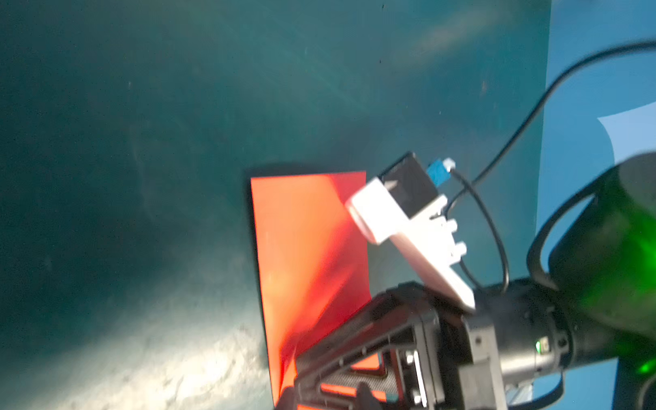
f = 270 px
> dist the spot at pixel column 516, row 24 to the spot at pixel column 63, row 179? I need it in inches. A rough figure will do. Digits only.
22
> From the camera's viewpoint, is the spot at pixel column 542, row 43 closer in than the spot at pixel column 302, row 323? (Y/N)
N.
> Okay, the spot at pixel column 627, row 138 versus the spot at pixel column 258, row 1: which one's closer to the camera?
spot at pixel column 258, row 1
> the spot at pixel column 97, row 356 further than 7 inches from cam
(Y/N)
N.
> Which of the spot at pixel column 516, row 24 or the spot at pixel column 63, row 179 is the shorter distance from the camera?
spot at pixel column 63, row 179
